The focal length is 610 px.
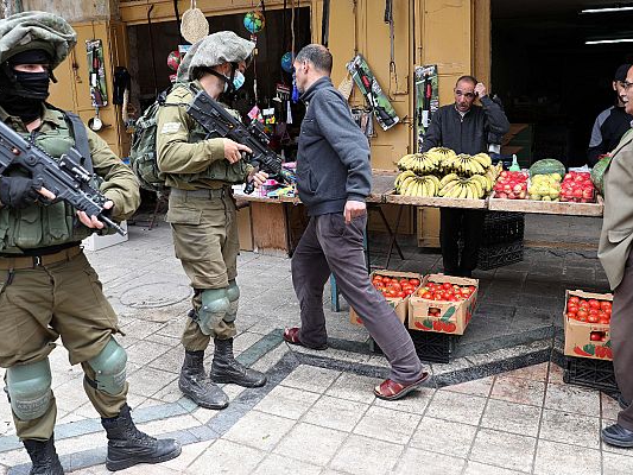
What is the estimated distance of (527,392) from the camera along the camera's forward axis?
409 centimetres

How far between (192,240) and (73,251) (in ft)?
3.03

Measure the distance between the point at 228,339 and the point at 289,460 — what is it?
1.12 metres

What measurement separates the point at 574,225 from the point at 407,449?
20.3 ft

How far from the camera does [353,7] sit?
7.52 meters

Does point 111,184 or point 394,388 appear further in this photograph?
point 394,388

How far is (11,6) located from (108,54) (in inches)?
150

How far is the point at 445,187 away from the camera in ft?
16.2

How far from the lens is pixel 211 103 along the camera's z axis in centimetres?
388

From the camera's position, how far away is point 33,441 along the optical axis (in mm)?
3163

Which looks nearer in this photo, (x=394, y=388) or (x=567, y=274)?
(x=394, y=388)

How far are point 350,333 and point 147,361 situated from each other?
5.35 feet

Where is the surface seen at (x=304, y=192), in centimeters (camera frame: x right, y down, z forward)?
(-8, -30, 419)

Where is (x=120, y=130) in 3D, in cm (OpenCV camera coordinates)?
(-306, -168, 977)

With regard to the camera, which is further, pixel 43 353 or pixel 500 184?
pixel 500 184

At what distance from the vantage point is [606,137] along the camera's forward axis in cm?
675

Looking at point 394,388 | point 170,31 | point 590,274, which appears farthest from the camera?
point 170,31

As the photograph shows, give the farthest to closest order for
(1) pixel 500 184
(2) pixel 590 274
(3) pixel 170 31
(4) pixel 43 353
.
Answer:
(3) pixel 170 31 > (2) pixel 590 274 > (1) pixel 500 184 > (4) pixel 43 353

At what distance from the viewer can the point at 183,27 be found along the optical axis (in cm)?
773

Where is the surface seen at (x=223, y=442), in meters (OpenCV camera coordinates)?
(-0.54, 1.20, 3.64)

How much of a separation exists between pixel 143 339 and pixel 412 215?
13.4 feet

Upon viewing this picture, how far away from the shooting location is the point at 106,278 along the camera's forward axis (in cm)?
707

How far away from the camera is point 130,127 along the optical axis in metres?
9.74
